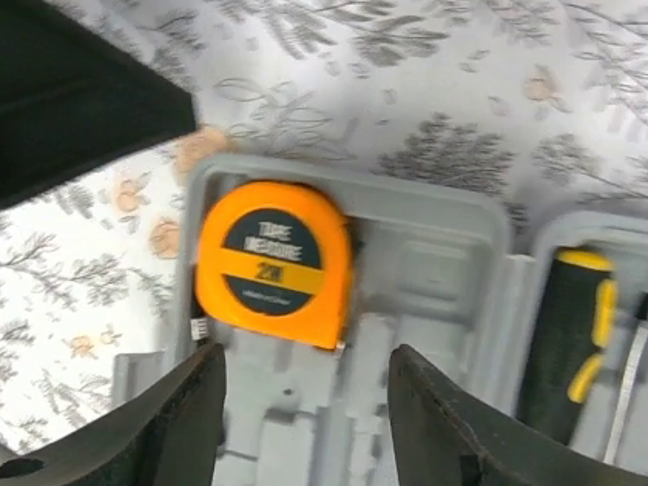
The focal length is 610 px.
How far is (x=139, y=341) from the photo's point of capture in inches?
10.63

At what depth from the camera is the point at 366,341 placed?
9.15 inches

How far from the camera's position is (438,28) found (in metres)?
0.227

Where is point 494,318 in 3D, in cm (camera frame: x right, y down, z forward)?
(5.9, 2.7, 21.1)

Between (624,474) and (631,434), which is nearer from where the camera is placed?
(624,474)

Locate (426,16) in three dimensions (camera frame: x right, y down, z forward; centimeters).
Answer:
(3.7, -8.3, 22.7)

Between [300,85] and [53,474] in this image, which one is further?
[300,85]

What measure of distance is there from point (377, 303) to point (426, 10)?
4.31 inches

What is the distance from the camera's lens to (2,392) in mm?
291

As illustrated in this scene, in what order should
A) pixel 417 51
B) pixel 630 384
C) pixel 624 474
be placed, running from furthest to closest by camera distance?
1. pixel 417 51
2. pixel 630 384
3. pixel 624 474

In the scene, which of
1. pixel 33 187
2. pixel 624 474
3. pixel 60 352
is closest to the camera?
pixel 624 474

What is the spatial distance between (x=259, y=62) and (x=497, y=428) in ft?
0.621

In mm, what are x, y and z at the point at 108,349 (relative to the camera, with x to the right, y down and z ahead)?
(-100, 49, 274)

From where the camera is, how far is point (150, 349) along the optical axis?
0.883 feet

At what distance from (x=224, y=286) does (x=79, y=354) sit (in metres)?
0.099

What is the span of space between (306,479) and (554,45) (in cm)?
19.2

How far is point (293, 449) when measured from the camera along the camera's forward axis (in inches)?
9.55

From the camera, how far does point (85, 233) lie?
27.0 centimetres

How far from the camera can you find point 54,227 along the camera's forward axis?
0.896 feet

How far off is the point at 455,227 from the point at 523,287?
0.031 metres

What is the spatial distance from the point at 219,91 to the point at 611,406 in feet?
0.620

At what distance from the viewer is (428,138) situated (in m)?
0.232
